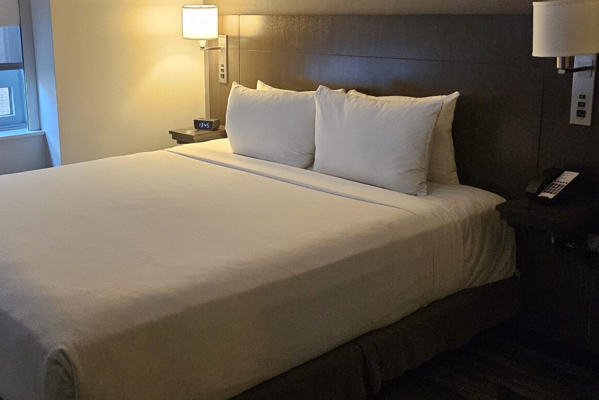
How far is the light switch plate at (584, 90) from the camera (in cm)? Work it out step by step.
Opposite edges: (585, 55), (580, 124)
Real size across the view ~ 27.1 cm
Apparent size = sqrt((585 - 580)**2 + (124 - 55)**2) = 69 px
Focal length ~ 670 px
Distance from the camera = focal length * real size / apparent size = 670 * 27.1 / 69 = 263.1 cm
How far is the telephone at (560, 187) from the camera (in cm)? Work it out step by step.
Opposite edges: (527, 187), (593, 187)
Real size across the view ~ 25.3 cm
Apparent size = 593 - 527 = 66 px
Distance from the camera = focal length * real size / apparent size = 670 * 25.3 / 66 = 256.8 cm
